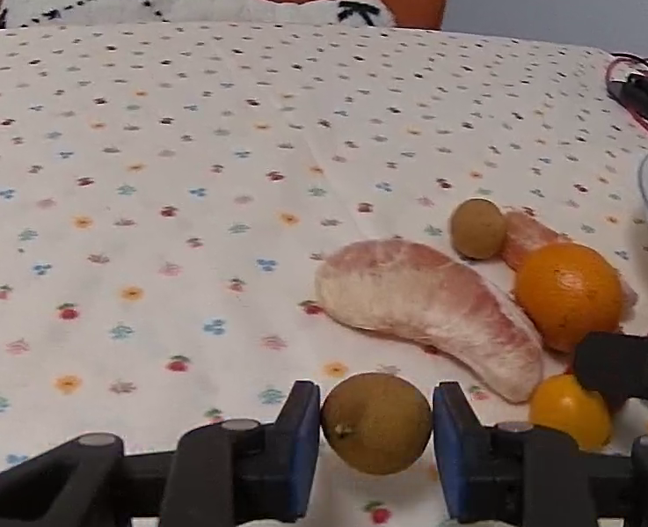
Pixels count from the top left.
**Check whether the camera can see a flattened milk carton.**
Nope

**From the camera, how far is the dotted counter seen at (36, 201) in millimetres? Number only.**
268

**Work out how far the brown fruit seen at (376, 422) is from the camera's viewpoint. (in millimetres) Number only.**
143

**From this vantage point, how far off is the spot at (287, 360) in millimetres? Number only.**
219

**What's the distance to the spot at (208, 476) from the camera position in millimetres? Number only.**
89

